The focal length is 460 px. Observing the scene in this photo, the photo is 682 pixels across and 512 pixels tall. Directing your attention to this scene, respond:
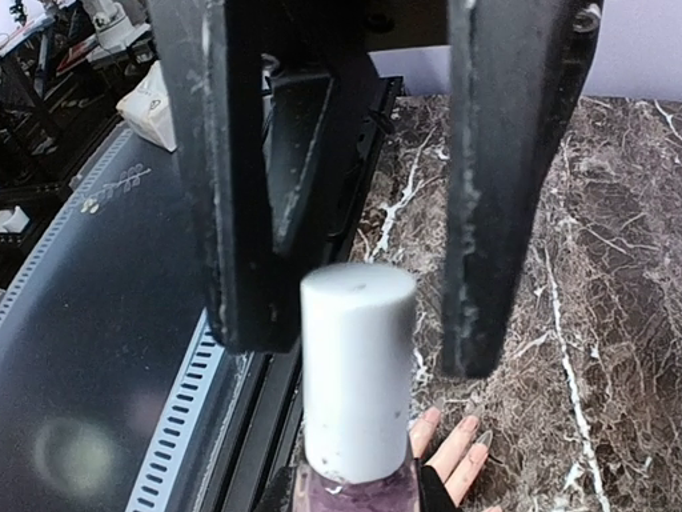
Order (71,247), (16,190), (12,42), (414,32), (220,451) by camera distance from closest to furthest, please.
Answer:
(414,32)
(220,451)
(71,247)
(16,190)
(12,42)

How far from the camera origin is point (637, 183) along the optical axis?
39.8 cm

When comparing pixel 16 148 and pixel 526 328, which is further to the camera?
pixel 16 148

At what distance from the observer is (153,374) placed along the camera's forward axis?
1.283ft

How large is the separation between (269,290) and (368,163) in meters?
0.46

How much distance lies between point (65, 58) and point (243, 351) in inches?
117.91

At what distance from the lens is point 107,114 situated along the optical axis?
112.97 inches

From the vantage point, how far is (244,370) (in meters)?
0.37

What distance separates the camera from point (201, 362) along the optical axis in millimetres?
388

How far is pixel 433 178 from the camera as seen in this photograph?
1.548 feet

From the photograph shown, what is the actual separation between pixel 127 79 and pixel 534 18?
1.28m

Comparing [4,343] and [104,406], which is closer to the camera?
[104,406]

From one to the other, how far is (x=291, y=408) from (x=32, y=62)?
3.97 metres

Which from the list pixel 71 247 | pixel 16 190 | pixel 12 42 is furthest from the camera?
pixel 12 42

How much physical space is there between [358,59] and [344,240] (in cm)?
34.5

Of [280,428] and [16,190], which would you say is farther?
[16,190]

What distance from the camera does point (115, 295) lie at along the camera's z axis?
0.47 metres

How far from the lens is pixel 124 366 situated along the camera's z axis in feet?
1.33

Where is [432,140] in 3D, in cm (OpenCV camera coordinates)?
(10.6, -13.4, 51.3)

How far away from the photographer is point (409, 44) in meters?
0.10

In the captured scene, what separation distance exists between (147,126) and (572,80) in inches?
25.61

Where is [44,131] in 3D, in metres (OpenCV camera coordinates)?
(-2.258, -0.940, 2.889)

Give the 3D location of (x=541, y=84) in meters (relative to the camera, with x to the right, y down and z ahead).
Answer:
(0.020, -0.017, 0.041)
